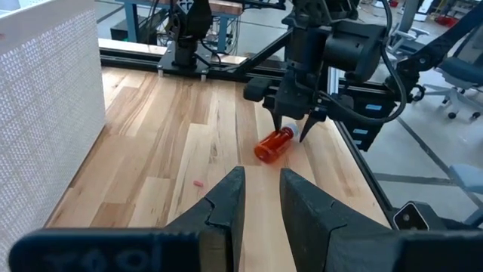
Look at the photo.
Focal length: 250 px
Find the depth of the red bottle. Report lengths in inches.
17.4 in

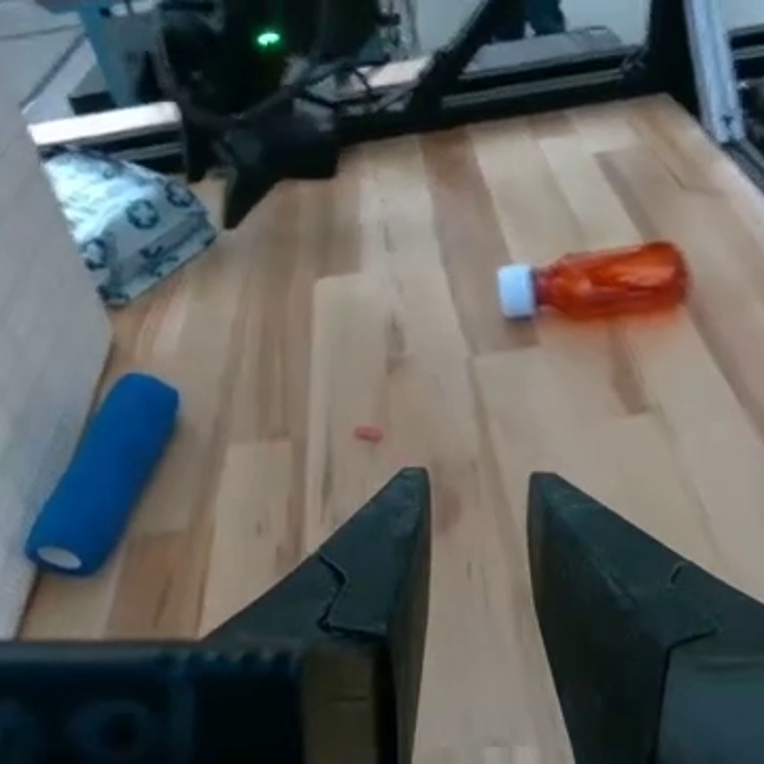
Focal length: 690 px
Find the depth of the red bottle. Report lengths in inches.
15.7 in

